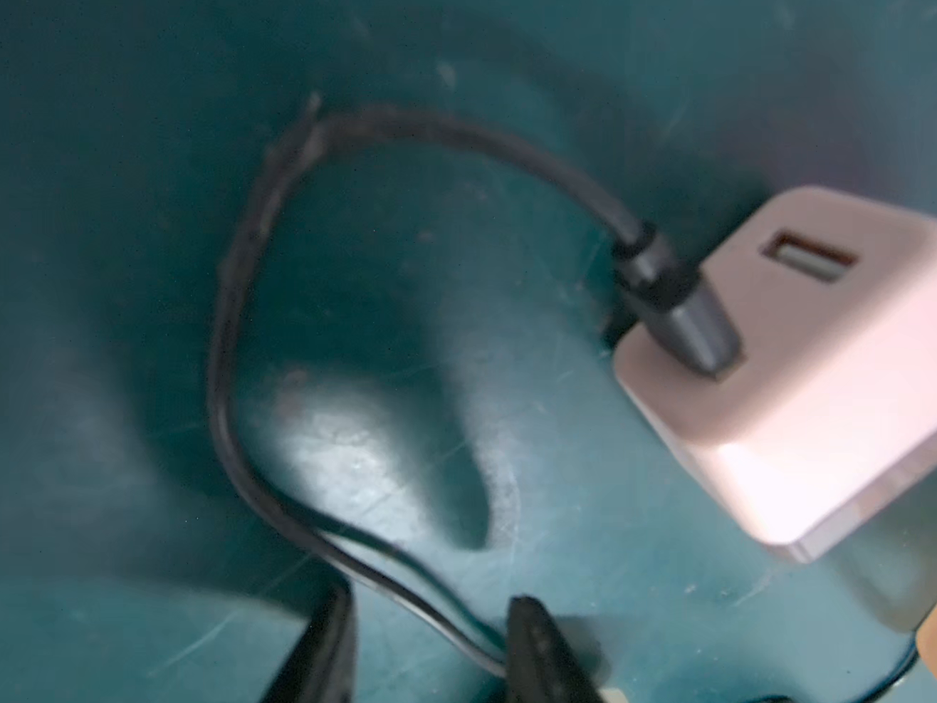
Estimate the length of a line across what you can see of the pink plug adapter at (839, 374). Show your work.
Real size: about 5.0 cm
Opposite edges: (728, 239), (923, 475)
Apparent size = sqrt((923 - 728)^2 + (475 - 239)^2) = 306 px
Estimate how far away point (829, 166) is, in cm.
8.0
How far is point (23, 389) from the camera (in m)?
0.06
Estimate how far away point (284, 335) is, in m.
0.07
